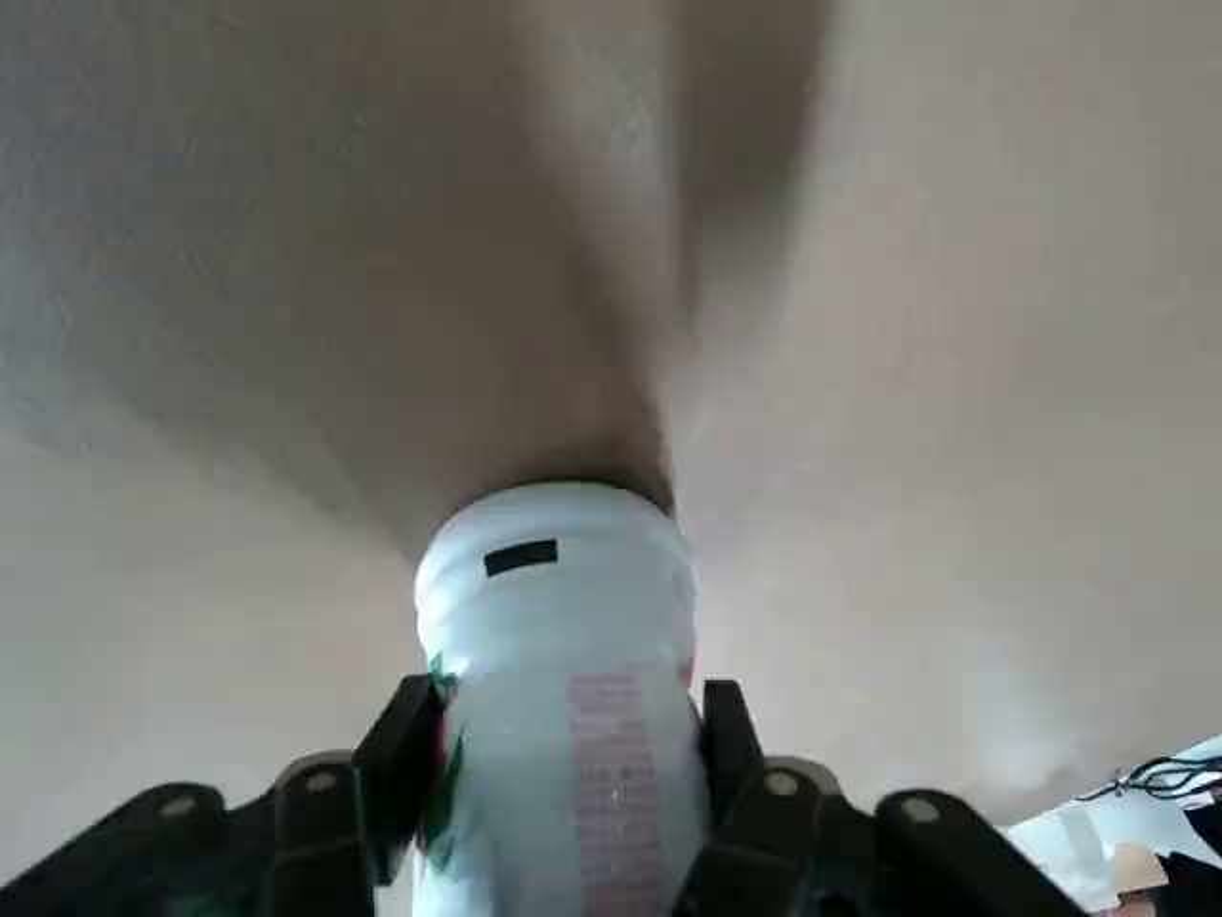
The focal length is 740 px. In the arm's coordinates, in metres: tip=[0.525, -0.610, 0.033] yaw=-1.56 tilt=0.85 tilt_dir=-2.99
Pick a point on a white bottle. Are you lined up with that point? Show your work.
White bottle: pixel (558, 587)
Spot straight below the gripper: (555, 550)
Gap right in the image ≈ 0.001 m
Gap up in the image ≈ 0.031 m, ignoring height (the point only appears below the landing spot because of the viewpoint)
Image right, in the arm's axes = (cos(yaw), sin(yaw)) = (cos(-1.56), sin(-1.56)) = (0.011, -1.000)
Image up, in the arm's axes = (-sin(yaw), cos(yaw)) = (1.000, 0.011)
Move = gap right × image right + gap up × image up = 0.001 × (0.011, -1.000) + 0.031 × (1.000, 0.011) = (0.031, -0.001) m
Target = tip + move = (0.525, -0.610) + (0.031, -0.001) = (0.556, -0.611) m
Length of the move = √(0.031² + (-0.001)²) = 0.031 m
Lined up (within 0.02 m)? 0.031 ≥ 0.02, so no
